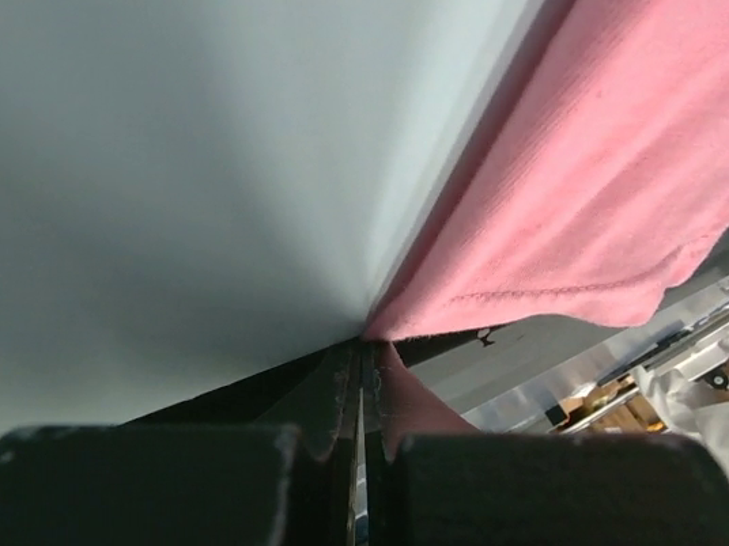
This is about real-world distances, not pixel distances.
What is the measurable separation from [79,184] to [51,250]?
12mm

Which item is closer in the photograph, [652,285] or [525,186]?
[525,186]

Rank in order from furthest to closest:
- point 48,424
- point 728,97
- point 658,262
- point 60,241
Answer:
1. point 658,262
2. point 728,97
3. point 48,424
4. point 60,241

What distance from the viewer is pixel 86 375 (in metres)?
0.094

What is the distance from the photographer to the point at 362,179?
0.090 meters

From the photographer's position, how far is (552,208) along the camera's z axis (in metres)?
0.126

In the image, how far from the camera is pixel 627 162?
0.425ft

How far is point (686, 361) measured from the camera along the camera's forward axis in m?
1.299

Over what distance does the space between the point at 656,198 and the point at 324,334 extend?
10.7 centimetres

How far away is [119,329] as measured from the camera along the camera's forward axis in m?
0.088

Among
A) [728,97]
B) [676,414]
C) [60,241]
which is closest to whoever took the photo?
[60,241]

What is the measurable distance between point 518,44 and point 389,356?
6.5 centimetres

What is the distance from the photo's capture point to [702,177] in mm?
161

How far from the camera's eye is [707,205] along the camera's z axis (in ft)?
0.599

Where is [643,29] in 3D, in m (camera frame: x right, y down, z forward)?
(0.049, -0.043, 0.092)

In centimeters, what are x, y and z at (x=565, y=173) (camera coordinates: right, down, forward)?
(4.4, -2.2, 11.7)

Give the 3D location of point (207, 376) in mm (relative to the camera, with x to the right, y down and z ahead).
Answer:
(-35, 23, 118)

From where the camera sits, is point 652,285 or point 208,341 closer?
point 208,341

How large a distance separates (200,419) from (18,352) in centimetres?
5.9

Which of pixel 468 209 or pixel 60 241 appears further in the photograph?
pixel 468 209

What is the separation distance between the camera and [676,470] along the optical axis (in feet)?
0.105

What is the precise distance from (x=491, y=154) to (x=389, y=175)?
0.025m

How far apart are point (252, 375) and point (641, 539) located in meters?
0.108
